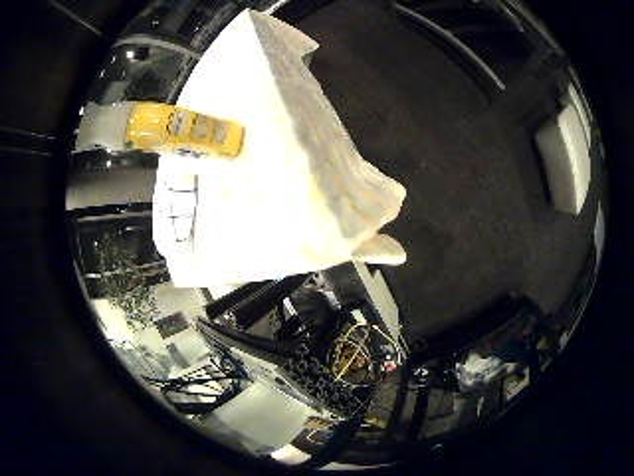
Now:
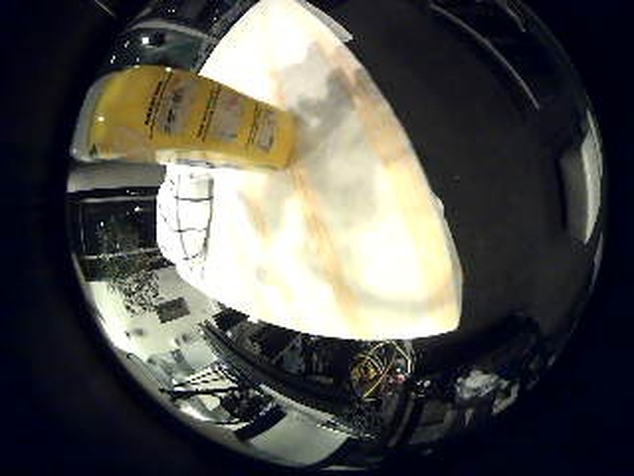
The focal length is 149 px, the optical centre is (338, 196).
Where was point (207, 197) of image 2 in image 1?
[193, 189]
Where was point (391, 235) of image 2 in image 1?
[286, 180]
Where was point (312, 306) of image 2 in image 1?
[256, 249]
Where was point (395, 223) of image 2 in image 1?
[287, 172]
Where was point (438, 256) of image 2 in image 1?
[313, 189]
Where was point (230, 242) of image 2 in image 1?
[210, 219]
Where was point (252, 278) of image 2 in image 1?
[223, 242]
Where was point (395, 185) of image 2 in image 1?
[286, 151]
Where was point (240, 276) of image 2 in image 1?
[216, 245]
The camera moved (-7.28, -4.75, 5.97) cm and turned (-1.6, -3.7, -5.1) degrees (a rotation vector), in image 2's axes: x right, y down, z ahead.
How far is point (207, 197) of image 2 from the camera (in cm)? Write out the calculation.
In image 1: (193, 189)
Lens distortion: too large to triangulate
Depth ~ 18.3 cm
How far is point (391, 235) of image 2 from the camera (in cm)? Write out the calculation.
In image 1: (286, 180)
Lens distortion: small
Without the rotation = (286, 180) rotated by (1.6, 3.7, 5.1) degrees = (298, 172)
Shift in x = 298 - 391 = -93 px
Pixels from centre = 298 - 338 = -40 px
Depth = (focal length * move right - pixels from centre * move ahead) / shift = (149 * (-7.28) - (-40) * 5.97) / (-93) = (-1084.72 - (-238.8)) / (-93) = -845.92 / (-93) = 9.1 cm
